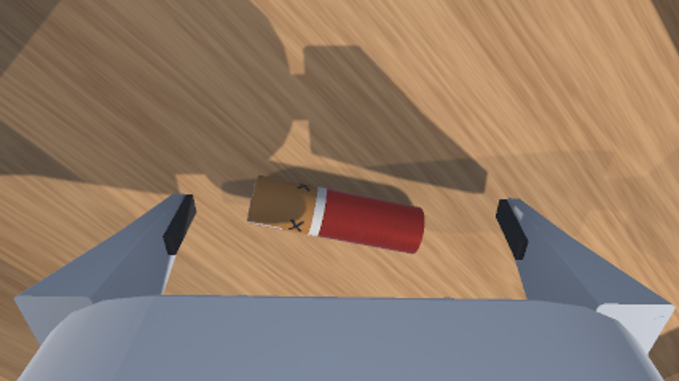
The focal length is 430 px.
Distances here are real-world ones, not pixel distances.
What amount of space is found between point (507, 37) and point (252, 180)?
0.08 metres

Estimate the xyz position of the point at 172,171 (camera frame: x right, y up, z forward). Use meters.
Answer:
(-0.050, 0.006, 0.128)

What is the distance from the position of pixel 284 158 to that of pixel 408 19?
5.2cm

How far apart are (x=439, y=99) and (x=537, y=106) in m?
0.03

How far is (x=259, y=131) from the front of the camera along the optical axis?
120 mm

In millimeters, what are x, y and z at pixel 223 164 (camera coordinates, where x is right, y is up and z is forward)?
(-34, 8, 126)

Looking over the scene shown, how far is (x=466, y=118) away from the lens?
0.12 metres

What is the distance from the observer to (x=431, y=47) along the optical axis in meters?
0.11

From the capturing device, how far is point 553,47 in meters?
0.11

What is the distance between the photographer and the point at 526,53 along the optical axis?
0.352 feet

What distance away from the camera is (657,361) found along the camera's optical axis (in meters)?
0.18

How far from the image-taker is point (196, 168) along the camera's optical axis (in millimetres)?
127

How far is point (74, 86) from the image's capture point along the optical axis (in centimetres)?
11.3
